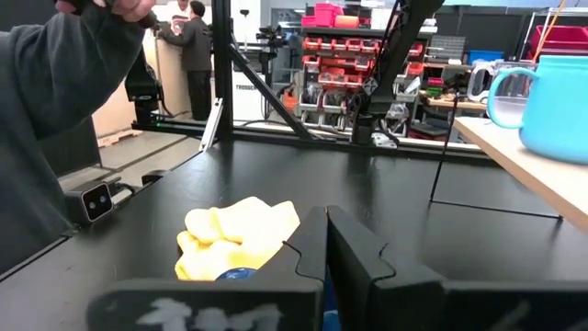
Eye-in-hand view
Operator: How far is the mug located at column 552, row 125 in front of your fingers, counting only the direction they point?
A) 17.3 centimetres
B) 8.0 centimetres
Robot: A
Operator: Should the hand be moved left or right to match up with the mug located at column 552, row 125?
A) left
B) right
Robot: B
